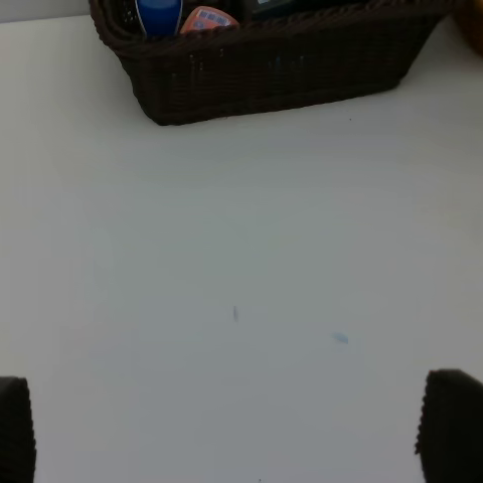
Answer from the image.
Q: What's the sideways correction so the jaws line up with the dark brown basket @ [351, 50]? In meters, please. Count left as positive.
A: -0.106
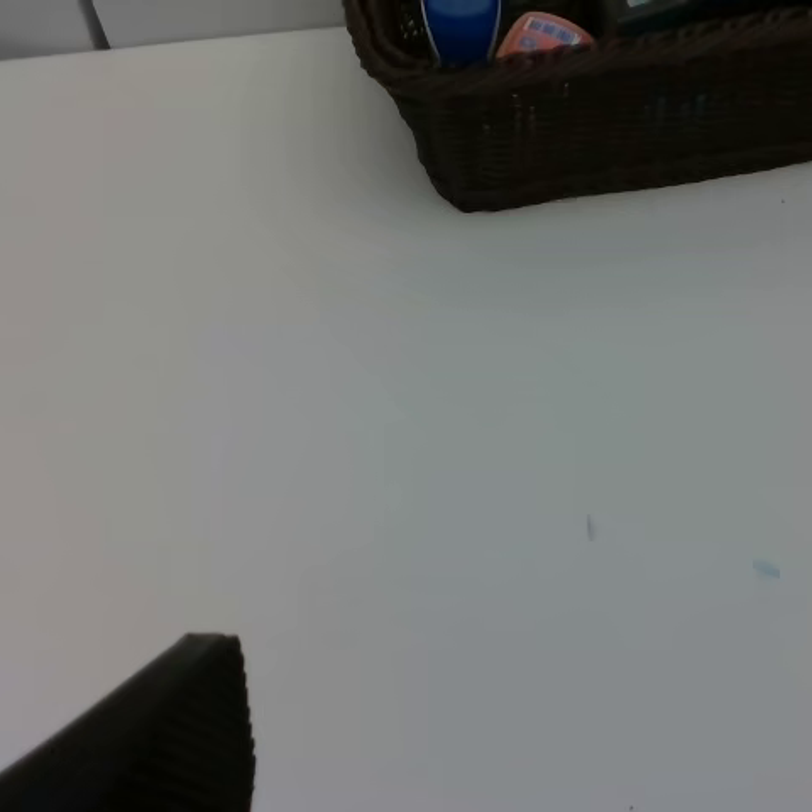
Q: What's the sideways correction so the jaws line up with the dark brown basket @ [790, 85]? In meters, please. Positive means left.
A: -0.109
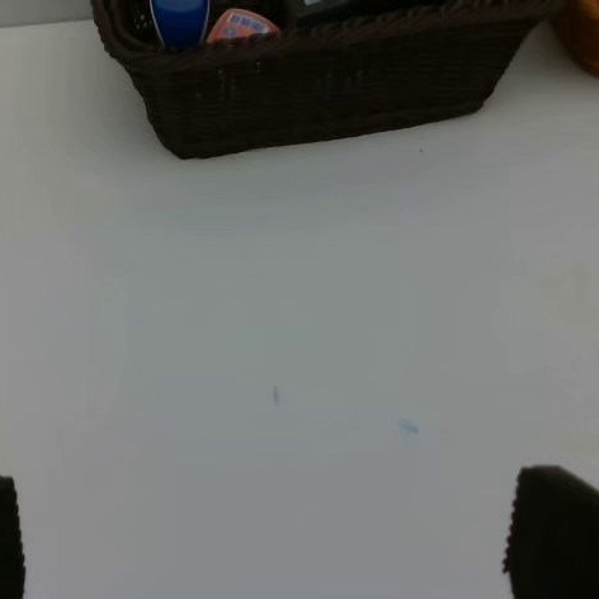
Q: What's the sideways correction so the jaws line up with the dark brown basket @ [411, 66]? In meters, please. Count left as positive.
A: -0.100
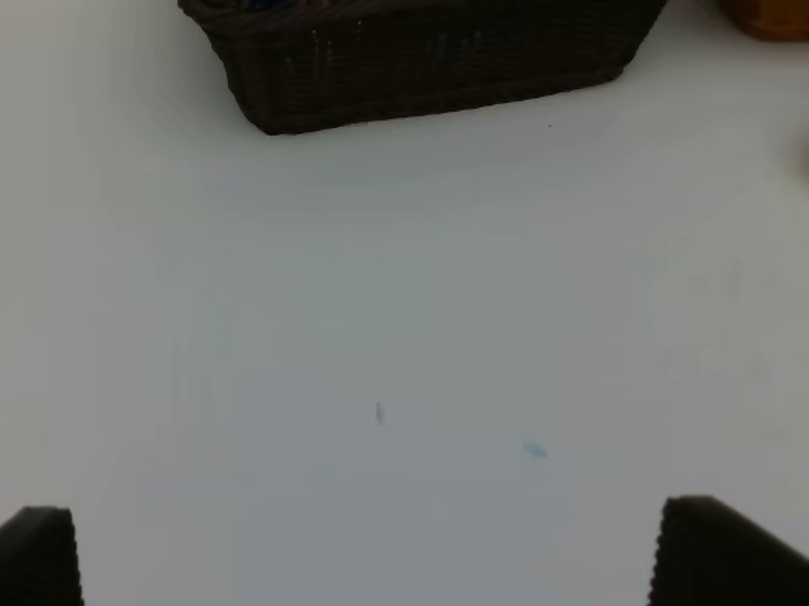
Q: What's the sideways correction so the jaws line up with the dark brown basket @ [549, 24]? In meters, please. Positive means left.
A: -0.105
